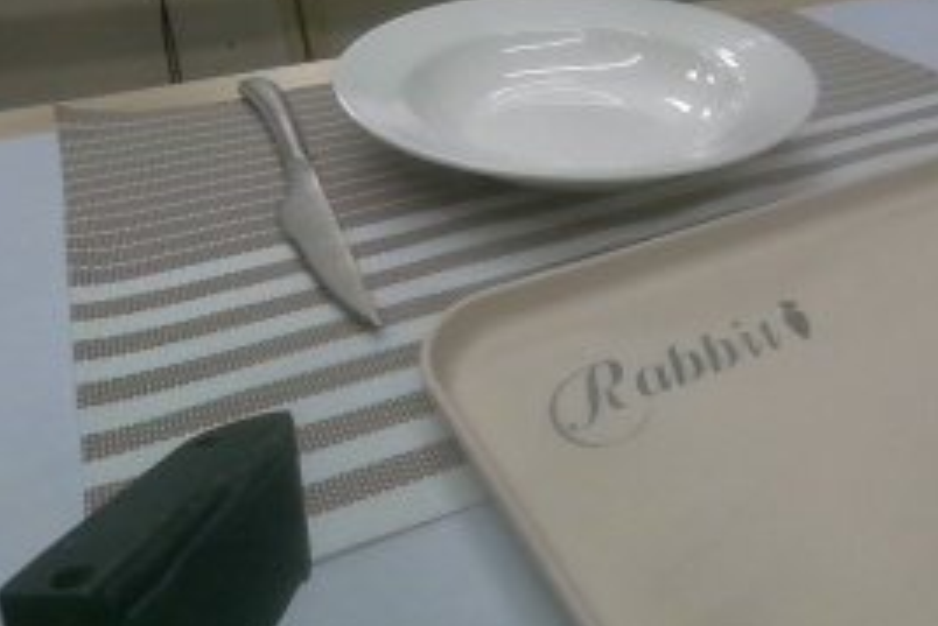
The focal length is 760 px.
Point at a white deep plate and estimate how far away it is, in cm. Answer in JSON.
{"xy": [558, 89], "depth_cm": 38.4}
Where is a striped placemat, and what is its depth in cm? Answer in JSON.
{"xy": [215, 340], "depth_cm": 24.7}
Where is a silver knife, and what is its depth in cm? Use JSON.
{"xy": [306, 218], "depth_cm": 29.6}
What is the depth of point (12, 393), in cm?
22.7
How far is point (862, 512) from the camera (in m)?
0.20
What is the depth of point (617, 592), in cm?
18.3
